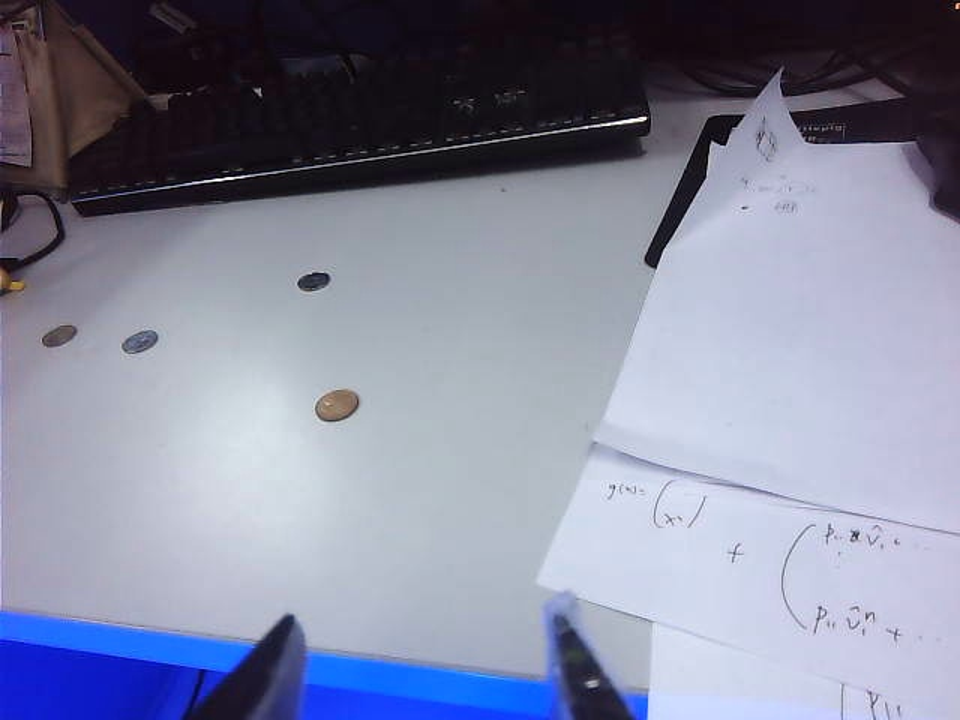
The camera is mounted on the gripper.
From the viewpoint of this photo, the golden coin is 32 cm away.
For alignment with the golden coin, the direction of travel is left.
